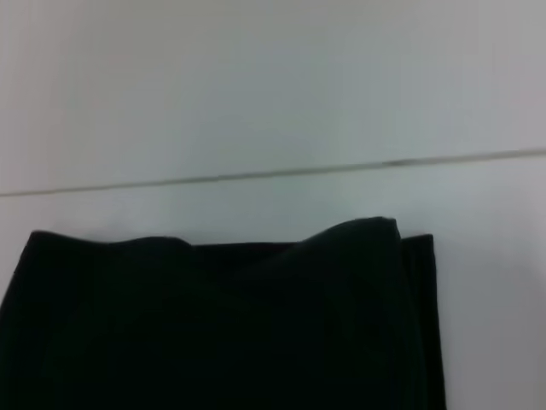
Pixel 49,29 lies at roughly 52.5 cm from the camera.
The camera is separated from pixel 178,155 by 36.8 cm.
Pixel 392,307 has a depth from the camera of 25.9 cm.
The distance from the camera to pixel 124,315 is 29.9 cm.
The z-distance from the camera to pixel 68,280 is 33.0 cm.
